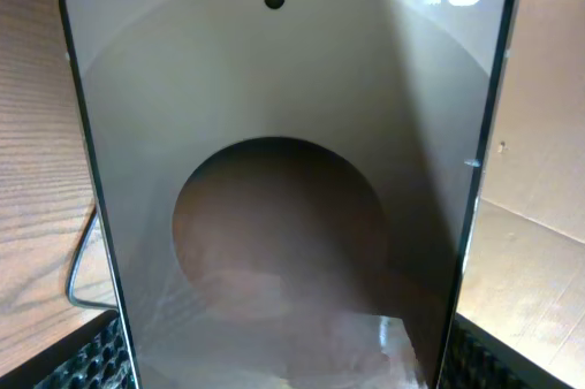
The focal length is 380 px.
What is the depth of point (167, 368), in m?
0.096
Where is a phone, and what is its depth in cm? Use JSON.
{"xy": [288, 108], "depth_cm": 6.9}
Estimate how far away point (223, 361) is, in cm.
9.4
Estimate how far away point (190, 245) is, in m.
0.082
